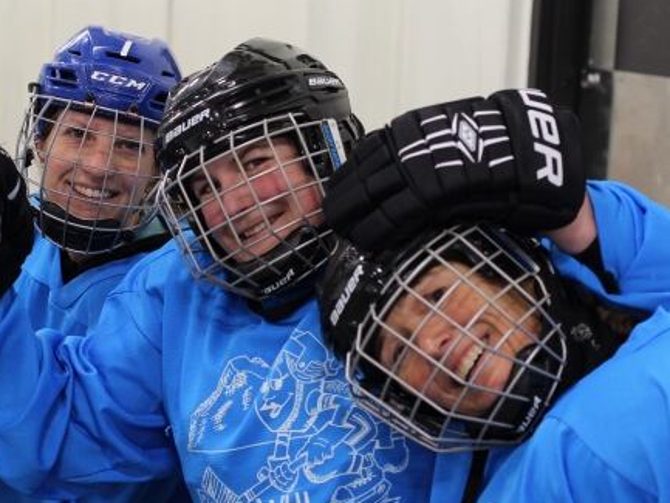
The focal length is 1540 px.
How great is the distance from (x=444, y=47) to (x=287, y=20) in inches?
25.1

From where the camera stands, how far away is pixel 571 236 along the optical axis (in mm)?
1496

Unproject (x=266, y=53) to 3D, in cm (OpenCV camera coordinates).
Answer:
(-8, -23, 177)

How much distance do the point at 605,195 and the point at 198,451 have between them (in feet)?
1.74

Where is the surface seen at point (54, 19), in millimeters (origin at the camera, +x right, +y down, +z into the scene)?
(-894, -742, 4901)

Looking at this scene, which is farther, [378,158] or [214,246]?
[214,246]

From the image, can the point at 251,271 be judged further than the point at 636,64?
No

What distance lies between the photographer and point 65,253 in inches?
85.9

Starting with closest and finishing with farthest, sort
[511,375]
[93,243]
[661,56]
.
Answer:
[511,375] → [93,243] → [661,56]

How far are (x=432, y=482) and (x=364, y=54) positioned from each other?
9.74 feet

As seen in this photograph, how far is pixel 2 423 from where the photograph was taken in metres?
1.75

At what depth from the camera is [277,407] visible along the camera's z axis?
1683 mm

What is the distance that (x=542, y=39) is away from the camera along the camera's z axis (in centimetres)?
402

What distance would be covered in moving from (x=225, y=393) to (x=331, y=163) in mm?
282

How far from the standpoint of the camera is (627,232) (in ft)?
4.99

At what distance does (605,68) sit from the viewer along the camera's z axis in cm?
392

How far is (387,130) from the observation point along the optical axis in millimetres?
1433

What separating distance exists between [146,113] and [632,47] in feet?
6.37

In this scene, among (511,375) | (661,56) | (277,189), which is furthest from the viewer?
(661,56)

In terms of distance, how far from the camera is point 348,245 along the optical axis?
1.47m

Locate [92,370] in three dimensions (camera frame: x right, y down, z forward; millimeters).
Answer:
(-291, 143, 1834)

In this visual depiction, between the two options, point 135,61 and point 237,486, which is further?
point 135,61

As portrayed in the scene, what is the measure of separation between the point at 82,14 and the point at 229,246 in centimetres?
332
